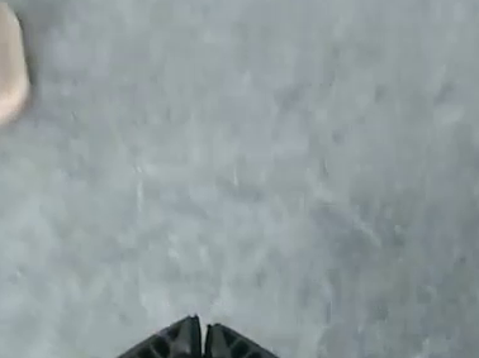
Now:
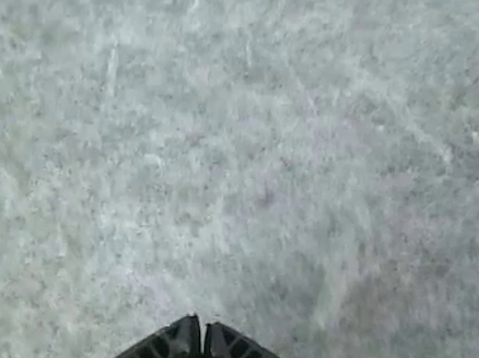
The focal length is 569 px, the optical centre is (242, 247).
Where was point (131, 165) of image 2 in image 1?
[163, 266]
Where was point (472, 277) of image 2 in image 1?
[406, 327]
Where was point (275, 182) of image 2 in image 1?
[266, 271]
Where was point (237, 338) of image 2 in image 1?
on the gripper
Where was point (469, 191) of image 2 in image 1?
[400, 266]
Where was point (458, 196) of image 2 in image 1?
[392, 271]
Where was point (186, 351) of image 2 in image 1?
on the gripper
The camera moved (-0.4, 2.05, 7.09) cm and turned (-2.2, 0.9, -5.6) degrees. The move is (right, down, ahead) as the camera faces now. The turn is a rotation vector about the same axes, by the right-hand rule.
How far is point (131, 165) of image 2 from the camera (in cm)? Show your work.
In image 1: (163, 266)
Lens distortion: small
With the camera's turn undone = (163, 266) rotated by (2.2, -0.9, 5.6) degrees = (153, 236)
Disparity in y = 236 - 165 = 71 px
Pixels from centre = 236 - 247 = -11 px
Depth = (focal length * move down - pixels from centre * move ahead) / disparity = (569 * 2.05 - (-11) * 7.09) / 71 = (1166.45 - (-77.99)) / 71 = 1244.44 / 71 = 17.5 cm
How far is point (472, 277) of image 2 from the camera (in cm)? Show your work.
In image 1: (406, 327)
Lens distortion: small
With the camera's turn undone = (406, 327) rotated by (2.2, -0.9, 5.6) degrees = (388, 320)
Disparity in x = 388 - 472 = -84 px
Pixels from centre = 388 - 242 = 146 px
Depth = (focal length * move right - pixels from centre * move ahead) / disparity = (569 * (-0.4) - 146 * 7.09) / (-84) = (-227.6 - 1035.14) / (-84) = -1262.74 / (-84) = 15.0 cm
